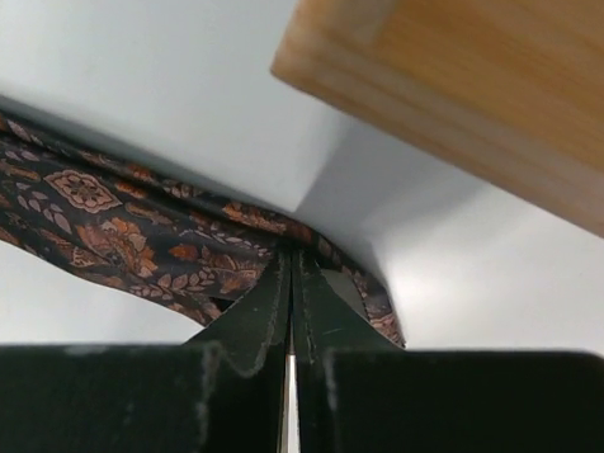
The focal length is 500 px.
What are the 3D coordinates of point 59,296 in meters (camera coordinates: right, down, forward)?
(-0.107, 0.031, 0.218)

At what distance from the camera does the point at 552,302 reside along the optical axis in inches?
5.86

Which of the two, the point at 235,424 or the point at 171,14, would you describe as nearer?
the point at 235,424

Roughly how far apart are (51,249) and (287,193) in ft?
0.311

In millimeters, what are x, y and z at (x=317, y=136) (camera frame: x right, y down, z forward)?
(4, -22, 118)

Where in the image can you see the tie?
(75,203)

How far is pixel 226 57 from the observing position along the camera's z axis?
0.106m

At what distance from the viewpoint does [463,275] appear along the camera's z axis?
0.148m

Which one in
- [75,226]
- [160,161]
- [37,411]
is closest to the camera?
[37,411]

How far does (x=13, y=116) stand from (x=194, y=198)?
0.055 meters

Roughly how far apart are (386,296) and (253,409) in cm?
11.7

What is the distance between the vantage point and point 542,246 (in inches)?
5.17

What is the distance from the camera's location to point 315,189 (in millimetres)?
132

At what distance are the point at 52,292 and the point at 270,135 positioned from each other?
5.83 inches

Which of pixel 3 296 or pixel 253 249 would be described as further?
pixel 3 296

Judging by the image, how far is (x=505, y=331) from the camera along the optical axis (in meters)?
0.166

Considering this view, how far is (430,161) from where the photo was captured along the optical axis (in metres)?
0.117

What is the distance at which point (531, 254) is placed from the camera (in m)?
0.134
